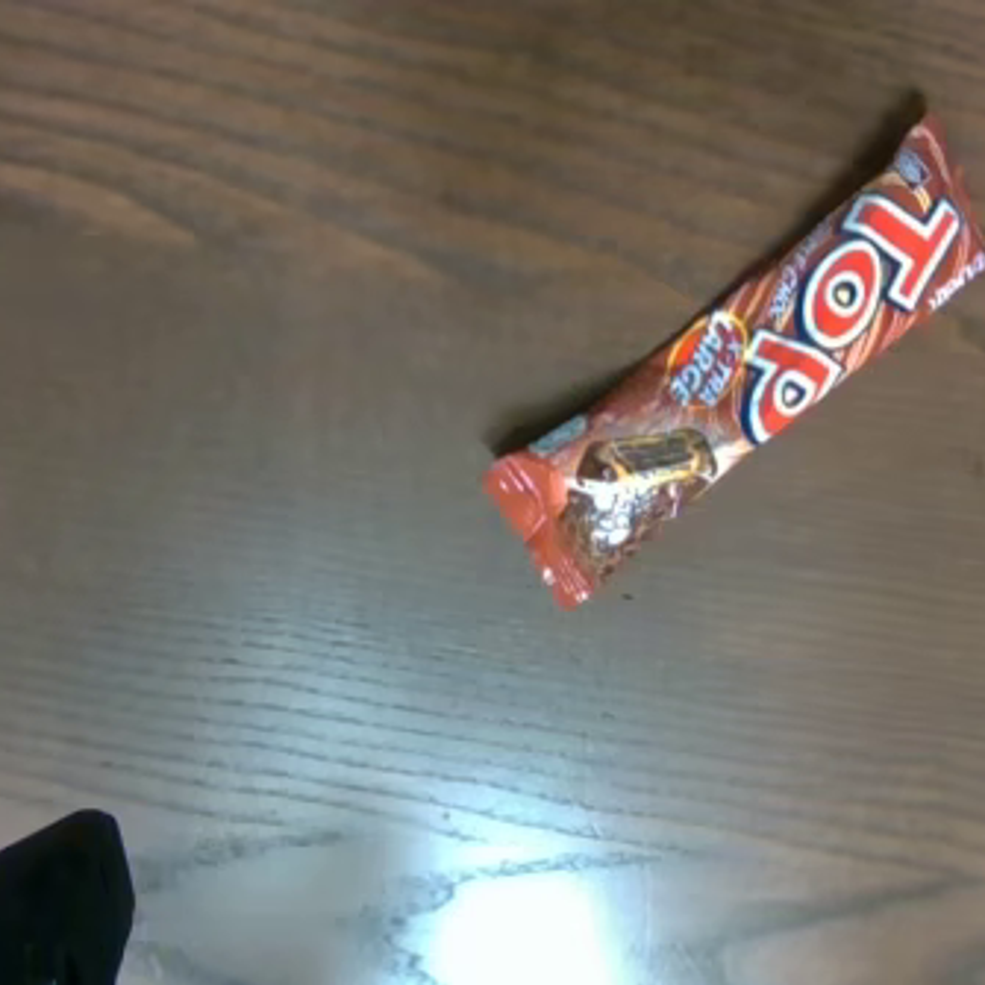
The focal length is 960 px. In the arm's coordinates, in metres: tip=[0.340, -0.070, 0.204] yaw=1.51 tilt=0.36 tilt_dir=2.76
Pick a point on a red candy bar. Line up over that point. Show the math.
Red candy bar: at (618, 468)
Spot straight below the gripper: (495, 561)
Error right in the picture ~ 0.036 m
Error up in the picture ~ 0.031 m
Picture right, in the arm's axes = (cos(yaw), sin(yaw)) = (cos(1.51), sin(1.51)) = (0.061, 0.998)
Picture up, in the arm's axes = (-sin(yaw), cos(yaw)) = (-0.998, 0.061)
Move = error right * picture right + error up * picture up = 0.036 * (0.061, 0.998) + 0.031 * (-0.998, 0.061) = (-0.029, 0.038) m
Goal = tip + move = (0.340, -0.070) + (-0.029, 0.038) = (0.311, -0.032) m
Distance to move = sqrt((-0.029)**2 + 0.038**2) = 0.048 m
Already lined up (within 0.02 m)? 0.048 >= 0.02, so no
